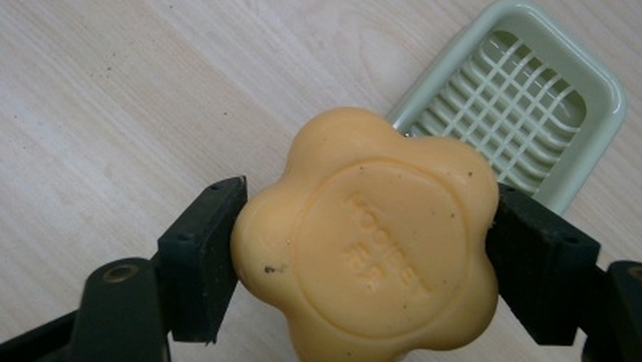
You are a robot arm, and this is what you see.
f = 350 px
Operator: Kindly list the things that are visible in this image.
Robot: Orange flower-shaped soap, pale green slotted dish, black gripper jaws, wood-grain surface
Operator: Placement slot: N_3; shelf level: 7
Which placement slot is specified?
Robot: N_3
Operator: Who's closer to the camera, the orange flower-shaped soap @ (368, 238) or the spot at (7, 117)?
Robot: orange flower-shaped soap @ (368, 238)
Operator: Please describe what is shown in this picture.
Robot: A black gripper holds an orange, flower-shaped bar that resembles soap above a light wood-grain surface, with a pale green slotted dish nearby.
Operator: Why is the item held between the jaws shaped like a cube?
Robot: The held item is not a cube; it is shaped like a flower.
